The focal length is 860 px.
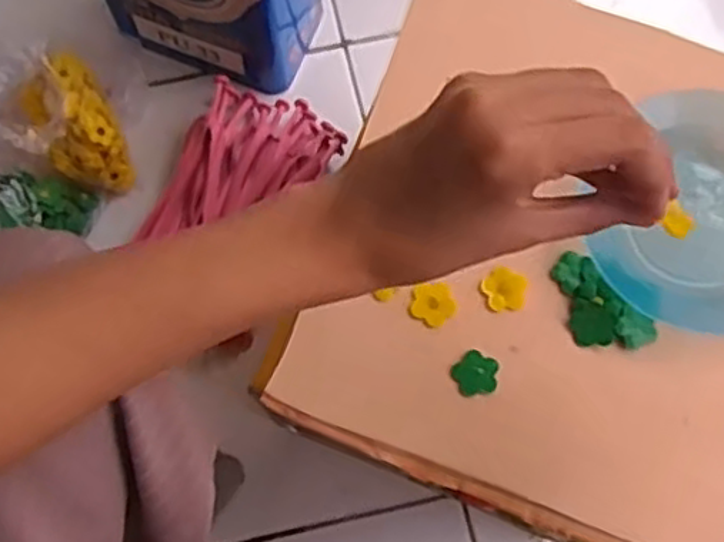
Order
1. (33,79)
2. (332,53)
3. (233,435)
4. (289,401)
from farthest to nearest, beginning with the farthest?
(332,53)
(233,435)
(33,79)
(289,401)

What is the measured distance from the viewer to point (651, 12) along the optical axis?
2.594 feet

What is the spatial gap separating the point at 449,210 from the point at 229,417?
44.0cm

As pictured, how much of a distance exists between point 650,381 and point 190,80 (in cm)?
47.2

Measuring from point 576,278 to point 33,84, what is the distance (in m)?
0.41

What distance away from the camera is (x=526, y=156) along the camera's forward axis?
271 mm

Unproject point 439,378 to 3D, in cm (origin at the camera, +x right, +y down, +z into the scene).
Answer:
(3.9, 5.5, 44.2)

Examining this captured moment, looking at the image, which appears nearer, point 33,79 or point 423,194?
point 423,194

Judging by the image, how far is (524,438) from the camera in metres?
0.43

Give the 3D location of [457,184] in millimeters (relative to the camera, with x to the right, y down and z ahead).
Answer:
(31, -28, 281)

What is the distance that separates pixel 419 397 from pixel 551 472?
7.4 centimetres

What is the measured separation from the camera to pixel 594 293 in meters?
0.45

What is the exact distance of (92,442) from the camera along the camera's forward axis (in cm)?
34.3

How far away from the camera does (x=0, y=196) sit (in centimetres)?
61.0

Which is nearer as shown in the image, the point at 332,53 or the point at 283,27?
the point at 283,27

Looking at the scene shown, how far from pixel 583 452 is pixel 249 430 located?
32.4 centimetres

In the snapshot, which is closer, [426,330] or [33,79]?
[426,330]

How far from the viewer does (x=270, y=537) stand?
2.139ft

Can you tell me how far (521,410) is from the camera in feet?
1.43

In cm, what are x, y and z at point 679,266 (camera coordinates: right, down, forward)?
(16.4, -0.3, 45.3)

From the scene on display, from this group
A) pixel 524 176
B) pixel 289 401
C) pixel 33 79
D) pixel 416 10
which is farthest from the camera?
pixel 33 79

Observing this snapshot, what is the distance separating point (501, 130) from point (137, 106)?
0.51 meters

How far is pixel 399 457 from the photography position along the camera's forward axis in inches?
17.09
